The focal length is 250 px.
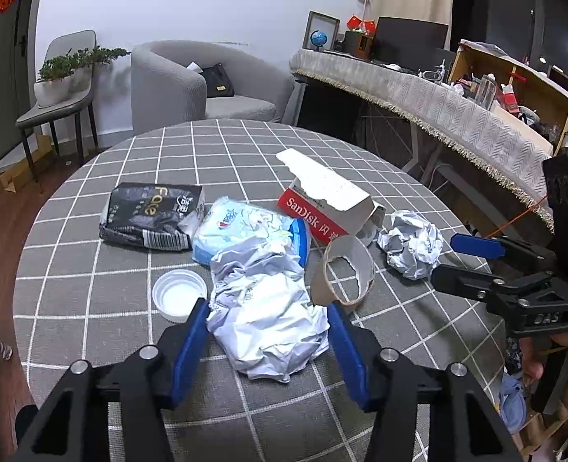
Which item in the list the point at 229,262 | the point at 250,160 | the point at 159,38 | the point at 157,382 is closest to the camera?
the point at 157,382

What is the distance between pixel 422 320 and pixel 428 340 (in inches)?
0.66

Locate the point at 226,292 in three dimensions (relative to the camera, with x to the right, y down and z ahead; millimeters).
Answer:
(-28, 30, 118)

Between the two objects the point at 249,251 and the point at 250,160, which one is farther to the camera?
the point at 250,160

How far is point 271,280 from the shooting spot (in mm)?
120

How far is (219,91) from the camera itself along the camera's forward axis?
1149 millimetres

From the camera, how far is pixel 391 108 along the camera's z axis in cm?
88.2

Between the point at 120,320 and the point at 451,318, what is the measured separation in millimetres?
234

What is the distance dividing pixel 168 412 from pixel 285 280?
0.286 feet

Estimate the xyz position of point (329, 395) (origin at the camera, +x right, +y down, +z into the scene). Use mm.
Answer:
(25, 84, 109)

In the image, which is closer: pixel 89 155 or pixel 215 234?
pixel 215 234

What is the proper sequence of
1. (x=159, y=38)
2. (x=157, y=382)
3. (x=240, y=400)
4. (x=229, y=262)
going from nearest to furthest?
(x=157, y=382) < (x=240, y=400) < (x=229, y=262) < (x=159, y=38)

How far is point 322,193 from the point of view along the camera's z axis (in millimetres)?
156

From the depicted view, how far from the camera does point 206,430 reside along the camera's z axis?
0.084 meters

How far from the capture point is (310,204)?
0.208m

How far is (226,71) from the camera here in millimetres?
1177

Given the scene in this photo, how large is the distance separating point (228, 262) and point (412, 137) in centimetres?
119.4

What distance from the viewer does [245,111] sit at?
1009mm

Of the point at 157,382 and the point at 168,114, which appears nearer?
the point at 157,382

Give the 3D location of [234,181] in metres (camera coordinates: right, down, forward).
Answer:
(-0.048, -0.049, 0.241)

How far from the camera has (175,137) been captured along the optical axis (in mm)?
299

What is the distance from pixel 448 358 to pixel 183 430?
171 millimetres

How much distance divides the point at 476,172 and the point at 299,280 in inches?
42.72
